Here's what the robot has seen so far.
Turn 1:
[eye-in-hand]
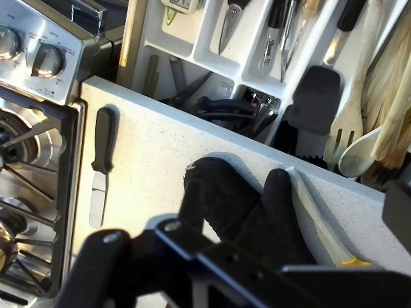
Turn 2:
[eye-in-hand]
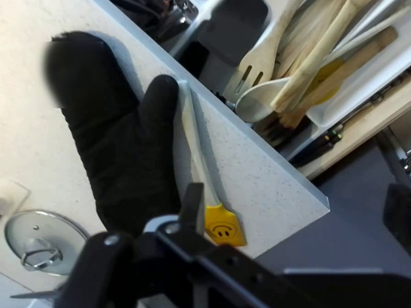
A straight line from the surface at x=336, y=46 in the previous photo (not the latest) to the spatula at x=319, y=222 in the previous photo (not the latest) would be 302 mm long.
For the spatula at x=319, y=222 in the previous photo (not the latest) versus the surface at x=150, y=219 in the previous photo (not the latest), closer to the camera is the spatula at x=319, y=222 in the previous photo (not the latest).
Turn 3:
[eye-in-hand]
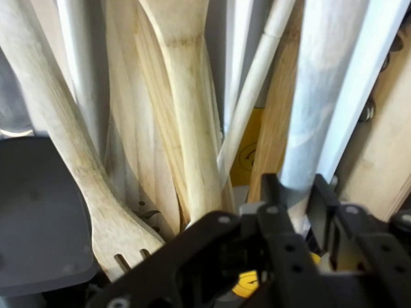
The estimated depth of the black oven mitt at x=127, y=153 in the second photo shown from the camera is 494 mm.
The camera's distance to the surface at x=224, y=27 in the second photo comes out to 526 mm.
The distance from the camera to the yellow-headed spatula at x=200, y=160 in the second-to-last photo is 499 mm.
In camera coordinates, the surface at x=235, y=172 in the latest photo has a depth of 302 mm.
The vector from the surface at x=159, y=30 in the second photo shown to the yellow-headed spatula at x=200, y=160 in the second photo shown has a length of 216 mm.
